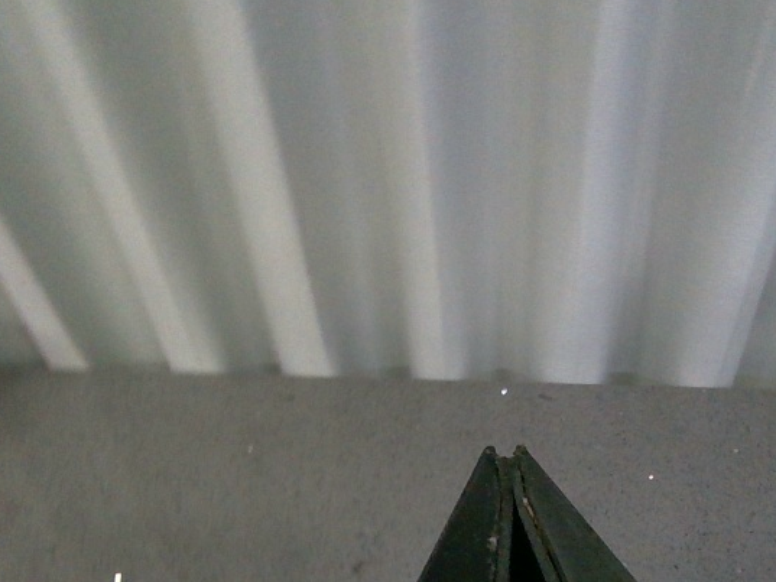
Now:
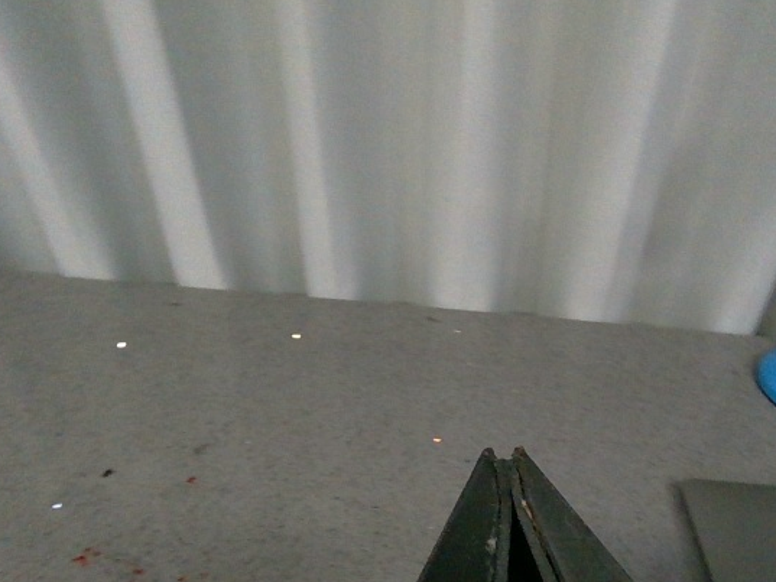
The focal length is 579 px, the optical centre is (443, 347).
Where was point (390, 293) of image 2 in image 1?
[497, 370]
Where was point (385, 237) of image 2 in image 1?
[492, 318]
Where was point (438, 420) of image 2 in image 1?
hidden
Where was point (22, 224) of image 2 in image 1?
[136, 328]
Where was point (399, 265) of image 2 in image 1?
[506, 342]
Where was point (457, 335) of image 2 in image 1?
[575, 414]
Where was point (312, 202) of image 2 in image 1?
[422, 293]
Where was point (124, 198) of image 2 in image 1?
[233, 297]
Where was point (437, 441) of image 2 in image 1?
hidden
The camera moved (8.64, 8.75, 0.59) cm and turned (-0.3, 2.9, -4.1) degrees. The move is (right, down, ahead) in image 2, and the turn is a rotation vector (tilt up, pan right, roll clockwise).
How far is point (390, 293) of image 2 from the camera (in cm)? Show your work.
In image 1: (497, 370)
Lens distortion: small
Without the rotation = (497, 370) rotated by (0.3, -2.9, 4.1) degrees = (466, 370)
Shift in y = 370 - 293 = 77 px
Pixels from centre = 370 - 347 = 23 px
Depth = (focal length * move down - pixels from centre * move ahead) / shift = (579 * 8.75 - 23 * 0.59) / 77 = (5066.25 - 13.57) / 77 = 5052.68 / 77 = 65.6 cm
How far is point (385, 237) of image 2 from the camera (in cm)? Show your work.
In image 1: (492, 318)
Lens distortion: small
Without the rotation = (492, 318) rotated by (0.3, -2.9, 4.1) degrees = (465, 318)
Shift in y = 318 - 237 = 81 px
Pixels from centre = 318 - 347 = -29 px
Depth = (focal length * move down - pixels from centre * move ahead) / shift = (579 * 8.75 - (-29) * 0.59) / 81 = (5066.25 - (-17.11)) / 81 = 5083.36 / 81 = 62.8 cm
